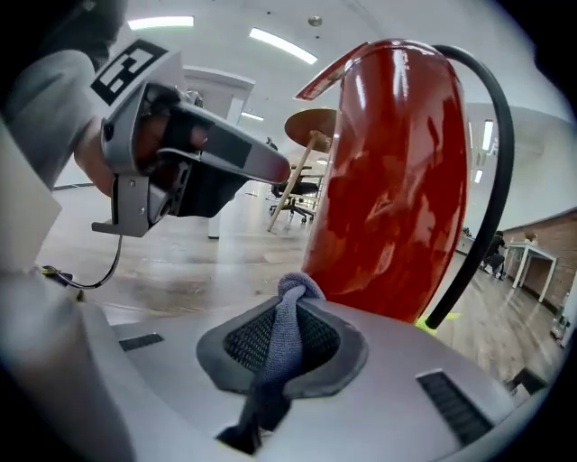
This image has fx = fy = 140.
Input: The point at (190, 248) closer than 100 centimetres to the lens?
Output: yep
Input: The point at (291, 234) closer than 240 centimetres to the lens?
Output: yep
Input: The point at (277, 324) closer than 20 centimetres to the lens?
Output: yep
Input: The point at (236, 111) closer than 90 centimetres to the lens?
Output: yep
